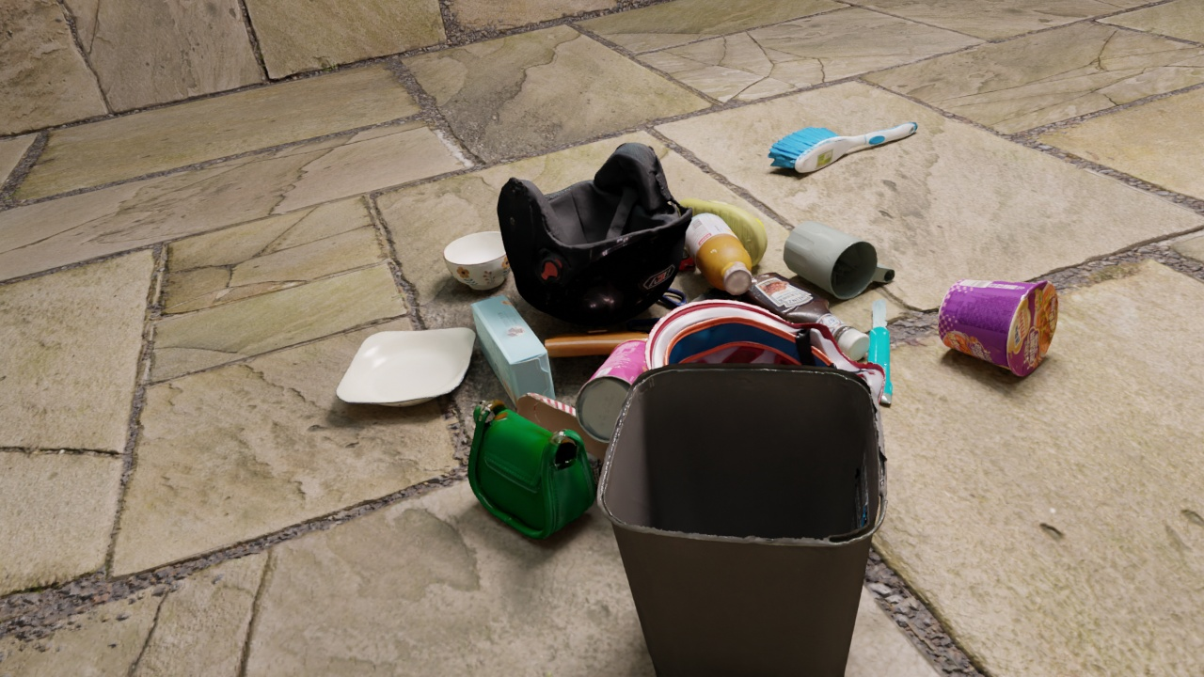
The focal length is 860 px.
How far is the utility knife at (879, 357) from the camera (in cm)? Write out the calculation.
Edges: (875, 300), (882, 404)
Actual size parallel to the image plane ≈ 12.9 cm
Apparent size = √((882 − 875)² + (404 − 300)²) = 104 px
Distance = focal length × actual size ÷ apparent size = 860 × 12.9 ÷ 104 = 106.7 cm
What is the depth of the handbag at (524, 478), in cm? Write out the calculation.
Edges: (475, 408), (591, 505)
Actual size parallel to the image plane ≈ 15.3 cm
Apparent size = √((591 − 475)² + (505 − 408)²) = 151 px
Distance = focal length × actual size ÷ apparent size = 860 × 15.3 ÷ 151 = 87.1 cm
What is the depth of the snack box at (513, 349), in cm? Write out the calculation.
Edges: (491, 296), (553, 398)
Actual size parallel to the image plane ≈ 15.2 cm
Apparent size = √((553 − 491)² + (398 − 296)²) = 119 px
Distance = focal length × actual size ÷ apparent size = 860 × 15.2 ÷ 119 = 109.8 cm
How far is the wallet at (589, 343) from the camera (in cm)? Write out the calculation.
Edges: (543, 344), (647, 337)
Actual size parallel to the image plane ≈ 13.4 cm
Apparent size = √((647 − 543)² + (344 − 337)²) = 104 px
Distance = focal length × actual size ÷ apparent size = 860 × 13.4 ÷ 104 = 110.8 cm
